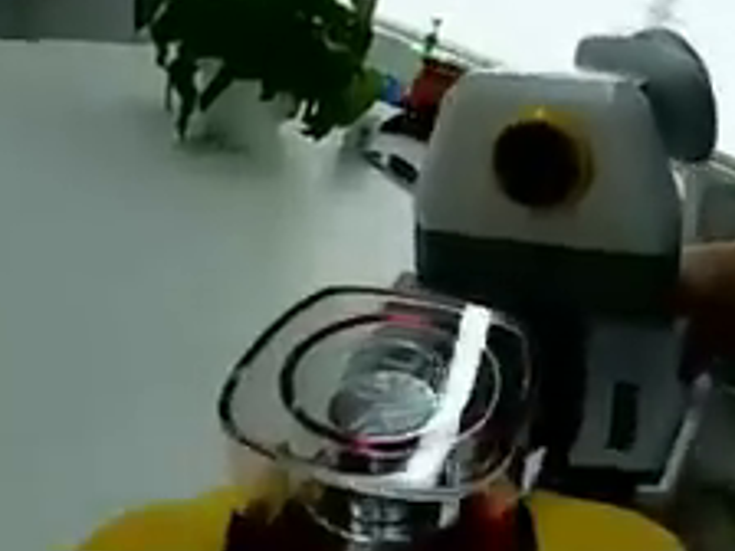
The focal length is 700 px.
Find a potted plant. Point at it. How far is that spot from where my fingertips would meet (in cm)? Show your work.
Where the fingertips would meet: pixel (357, 448), depth ≈ 12.4 cm
Potted plant: pixel (264, 50), depth ≈ 93.8 cm
Ahead = object depth − fingertip depth = 93.8 − 12.4 = 81.4 cm
Right of the fingertips ≈ -14.4 cm
Down from the fingertips ≈ -23.0 cm
Straight-line distance = √(ahead² + right² + down²) = √(81.4² + (-14.4)² + (-23.0)²) = 85.8 cm
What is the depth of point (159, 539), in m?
0.092
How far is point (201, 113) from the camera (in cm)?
100.4
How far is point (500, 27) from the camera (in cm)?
241.6
